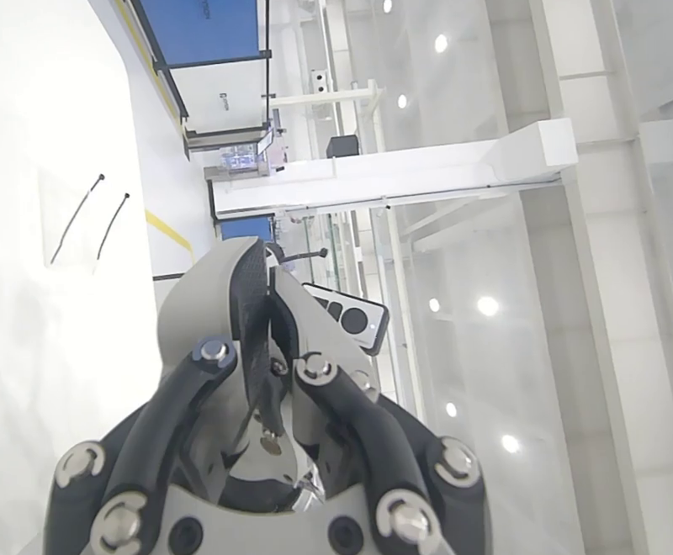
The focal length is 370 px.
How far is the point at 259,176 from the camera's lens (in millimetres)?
3485

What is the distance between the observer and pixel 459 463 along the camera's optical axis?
0.265 ft

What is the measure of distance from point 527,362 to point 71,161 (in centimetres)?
413.5

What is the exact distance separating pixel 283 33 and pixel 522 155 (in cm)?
301.9

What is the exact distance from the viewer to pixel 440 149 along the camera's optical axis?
360.5 centimetres

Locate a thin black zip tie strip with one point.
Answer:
(304,256)

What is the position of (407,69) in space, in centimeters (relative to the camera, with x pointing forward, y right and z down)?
(452.1, 78.6, -248.0)

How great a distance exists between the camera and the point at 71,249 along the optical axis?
318mm

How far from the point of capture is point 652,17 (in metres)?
3.175

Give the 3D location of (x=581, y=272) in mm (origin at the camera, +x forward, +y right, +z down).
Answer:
(3527, 1916, -70)

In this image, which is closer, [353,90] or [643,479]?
[643,479]

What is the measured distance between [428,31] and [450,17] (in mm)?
264

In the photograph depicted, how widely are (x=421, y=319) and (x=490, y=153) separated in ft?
7.129

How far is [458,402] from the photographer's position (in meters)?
4.687

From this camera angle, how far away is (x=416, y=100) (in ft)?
14.624

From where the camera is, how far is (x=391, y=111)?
4.637 m

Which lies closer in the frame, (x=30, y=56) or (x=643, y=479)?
(x=30, y=56)
